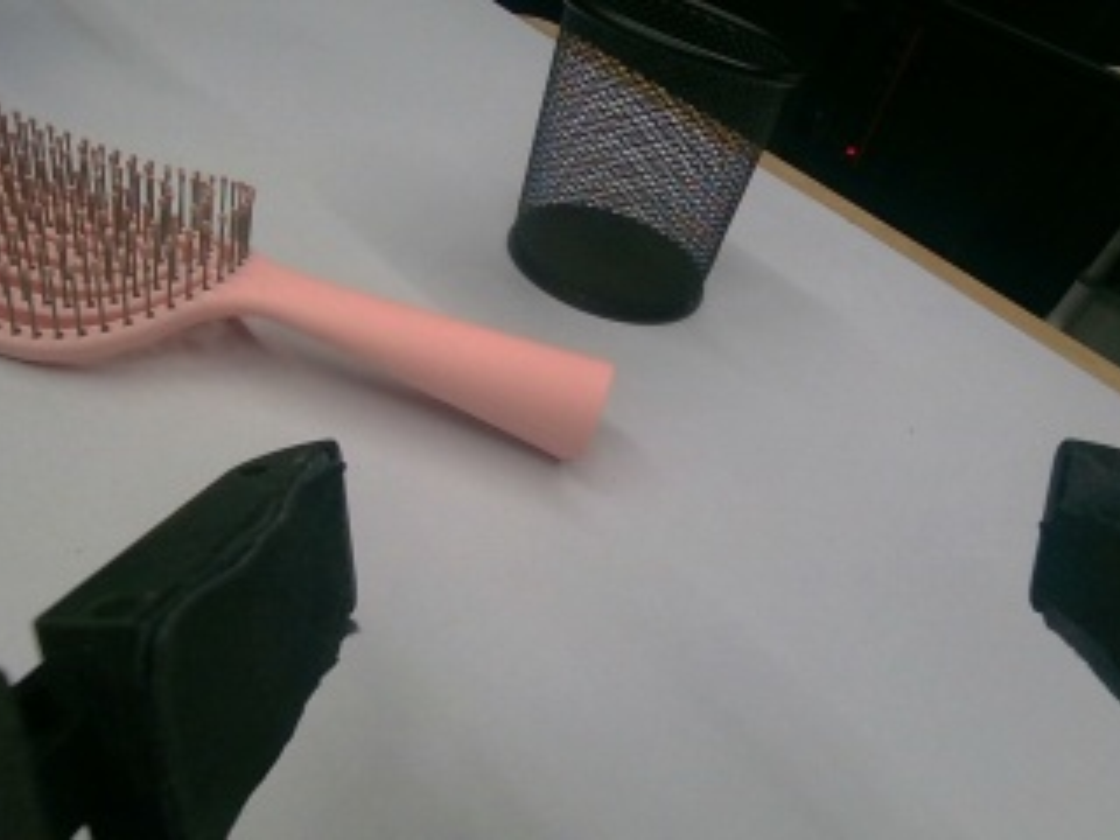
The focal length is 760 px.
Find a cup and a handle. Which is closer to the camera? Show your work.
Cup: at (673, 78), depth ~ 23.3 cm
Handle: at (519, 383), depth ~ 20.0 cm
Compare the depths: 20.0 < 23.3
Closer: handle
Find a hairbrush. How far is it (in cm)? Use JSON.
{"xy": [71, 253], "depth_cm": 19.7}
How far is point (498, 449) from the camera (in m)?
0.21
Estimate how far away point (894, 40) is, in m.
1.80
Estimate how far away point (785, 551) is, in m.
0.21
